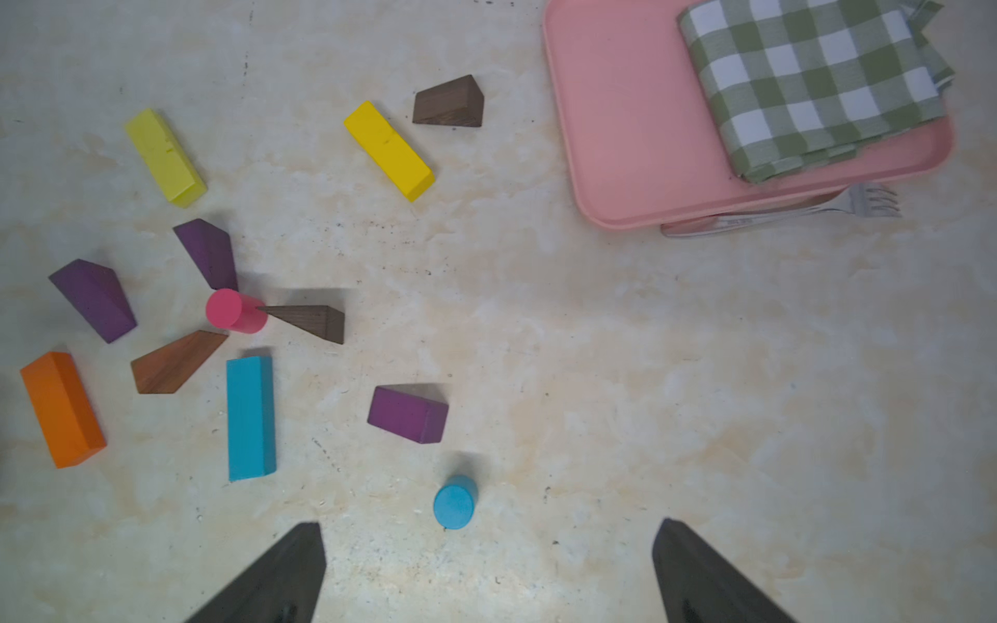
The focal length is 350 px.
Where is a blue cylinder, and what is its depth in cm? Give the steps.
Pixel: (455, 500)
Edge pixels: (436, 496), (475, 507)
Apparent size = sqrt((475 - 436)^2 + (507 - 496)^2) = 41 px
Physical size ≈ 2.8 cm
Depth = focal length * physical size / apparent size = 350 * 2.8 / 41 = 23.9 cm
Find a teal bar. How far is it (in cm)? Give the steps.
Pixel: (251, 373)
Edge pixels: (228, 419), (273, 418)
Apparent size = sqrt((273 - 228)^2 + (419 - 418)^2) = 45 px
Physical size ≈ 3.4 cm
Depth = focal length * physical size / apparent size = 350 * 3.4 / 45 = 26.4 cm
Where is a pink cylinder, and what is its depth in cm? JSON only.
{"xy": [230, 308], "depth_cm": 27.4}
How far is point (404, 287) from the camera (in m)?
0.300
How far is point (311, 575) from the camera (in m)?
0.086
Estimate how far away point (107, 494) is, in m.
0.292
